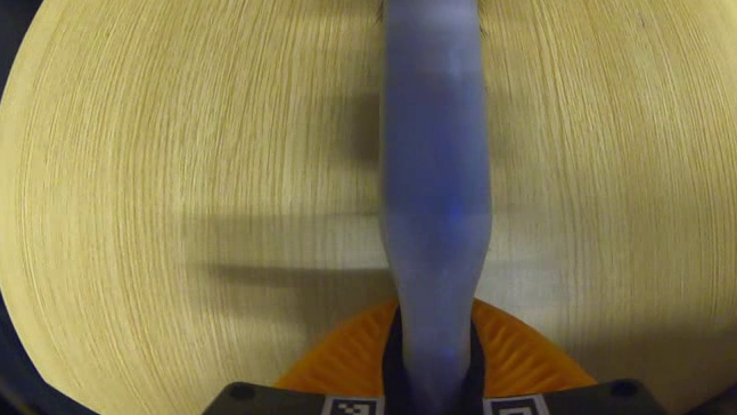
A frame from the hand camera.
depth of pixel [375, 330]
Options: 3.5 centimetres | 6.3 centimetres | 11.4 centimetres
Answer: 11.4 centimetres
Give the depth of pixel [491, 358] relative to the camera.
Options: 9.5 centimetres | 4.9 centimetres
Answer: 9.5 centimetres
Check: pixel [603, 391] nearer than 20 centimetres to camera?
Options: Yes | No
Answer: Yes
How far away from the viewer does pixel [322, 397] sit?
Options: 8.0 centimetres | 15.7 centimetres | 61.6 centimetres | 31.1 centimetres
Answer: 8.0 centimetres
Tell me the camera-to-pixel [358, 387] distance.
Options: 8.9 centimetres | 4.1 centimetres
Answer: 8.9 centimetres
